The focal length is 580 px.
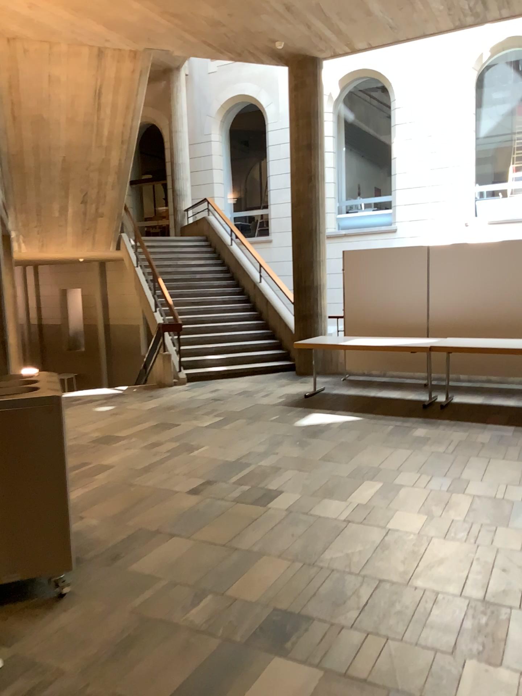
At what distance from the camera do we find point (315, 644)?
2396 mm

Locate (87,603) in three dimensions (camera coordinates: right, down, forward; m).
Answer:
(-0.82, 1.25, 2.74)

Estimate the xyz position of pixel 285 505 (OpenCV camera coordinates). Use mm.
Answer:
(171, 1104, 3855)

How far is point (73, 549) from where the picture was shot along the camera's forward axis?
3.31m

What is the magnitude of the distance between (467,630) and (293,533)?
1.21 m

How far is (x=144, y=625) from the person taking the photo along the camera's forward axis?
2.56 meters

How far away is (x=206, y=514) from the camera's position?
3.76 metres

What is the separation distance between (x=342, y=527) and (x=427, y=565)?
61cm

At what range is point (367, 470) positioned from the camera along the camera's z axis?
446 cm

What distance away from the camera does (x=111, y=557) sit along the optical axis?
3.20 meters

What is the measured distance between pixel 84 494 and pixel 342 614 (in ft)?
7.43

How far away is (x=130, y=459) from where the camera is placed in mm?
4941

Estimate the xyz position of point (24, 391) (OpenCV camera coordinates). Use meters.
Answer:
(-1.23, 0.27, 3.01)

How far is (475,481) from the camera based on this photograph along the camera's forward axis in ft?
13.6

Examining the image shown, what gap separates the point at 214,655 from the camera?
2.34 meters
